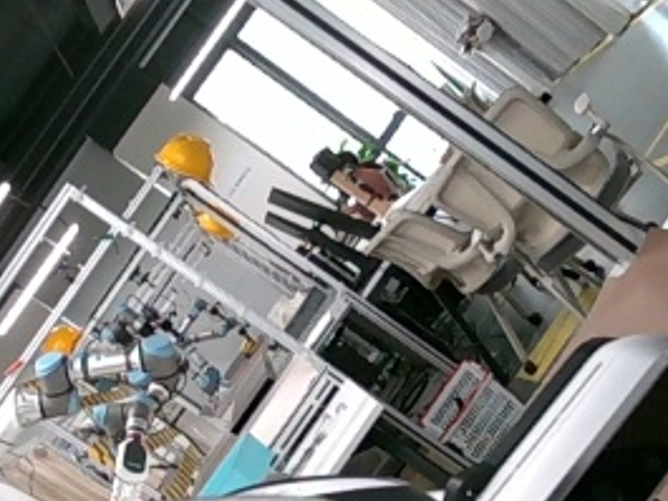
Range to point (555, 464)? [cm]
24.5 centimeters.
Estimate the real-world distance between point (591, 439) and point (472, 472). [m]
0.038 meters.
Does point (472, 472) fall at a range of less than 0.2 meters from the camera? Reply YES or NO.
NO.
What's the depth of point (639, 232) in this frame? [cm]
121.7 centimeters.
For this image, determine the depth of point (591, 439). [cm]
24.2 centimeters.
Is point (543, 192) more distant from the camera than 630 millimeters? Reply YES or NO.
YES.
